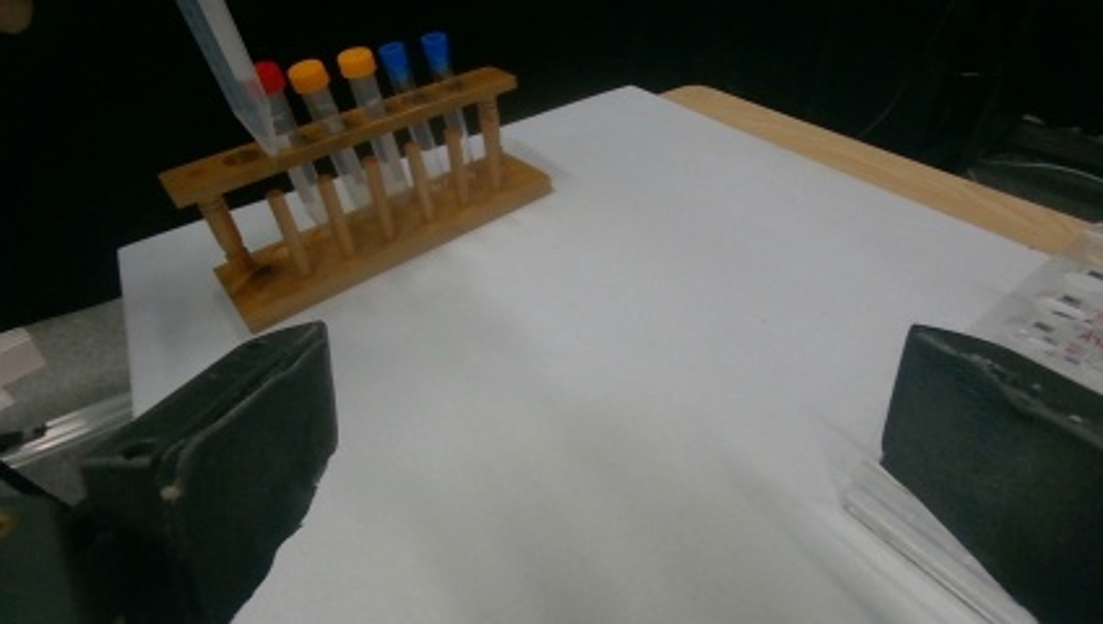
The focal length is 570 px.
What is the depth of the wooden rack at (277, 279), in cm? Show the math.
Actual size ~ 21.5 cm
Opposite edges: (221, 247), (498, 115)
Apparent size = sqrt((498 - 221)**2 + (247 - 115)**2) = 307 px
Distance from the camera = focal length * actual size / apparent size = 570 * 21.5 / 307 = 39.9 cm
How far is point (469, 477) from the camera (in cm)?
25.8
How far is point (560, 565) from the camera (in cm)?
22.4
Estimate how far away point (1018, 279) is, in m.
0.334
